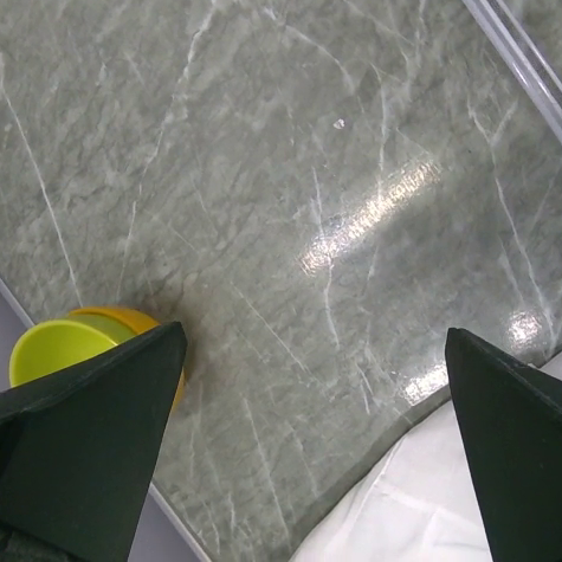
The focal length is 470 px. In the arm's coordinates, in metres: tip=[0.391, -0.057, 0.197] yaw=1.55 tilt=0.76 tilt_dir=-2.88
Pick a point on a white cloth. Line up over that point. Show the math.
White cloth: at (411, 511)
Going straight down, the gripper lands at: (394, 266)
Offset right in the image ≈ 0.020 m
Offset up in the image ≈ -0.165 m
Image right, in the arm's axes = (cos(yaw), sin(yaw)) = (cos(1.55), sin(1.55)) = (0.021, 1.000)
Image up, in the arm's axes = (-sin(yaw), cos(yaw)) = (-1.000, 0.021)
Move = offset right · image right + offset up · image up = 0.020 · (0.021, 1.000) + (-0.165) · (-1.000, 0.021) = (0.165, 0.017) m
Target = tip + move = (0.391, -0.057) + (0.165, 0.017) = (0.556, -0.040) m
Length of the move = √(0.165² + 0.017²) = 0.166 m
Lined up before the move (within 0.02 m)? 0.166 ≥ 0.02, so no
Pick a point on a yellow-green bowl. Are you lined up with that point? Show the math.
Yellow-green bowl: at (56, 343)
Going straight down, the gripper lands at: (394, 266)
Offset right in the image ≈ -0.237 m
Offset up in the image ≈ -0.058 m
Image right, in the arm's axes = (cos(yaw), sin(yaw)) = (cos(1.55), sin(1.55)) = (0.021, 1.000)
Image up, in the arm's axes = (-sin(yaw), cos(yaw)) = (-1.000, 0.021)
Move = offset right · image right + offset up · image up = -0.237 · (0.021, 1.000) + (-0.058) · (-1.000, 0.021) = (0.053, -0.238) m
Target = tip + move = (0.391, -0.057) + (0.053, -0.238) = (0.444, -0.295) m
Length of the move = √(0.053² + (-0.238)²) = 0.244 m
Lined up (within 0.02 m)? 0.244 ≥ 0.02, so no
